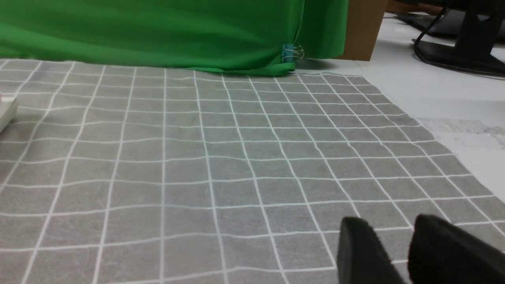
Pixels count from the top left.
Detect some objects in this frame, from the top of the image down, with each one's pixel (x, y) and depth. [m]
1. brown cardboard box: [365, 17], 0.682 m
2. green cloth: [247, 36], 0.592 m
3. black monitor stand: [475, 41], 0.747 m
4. white plastic object: [8, 106], 0.402 m

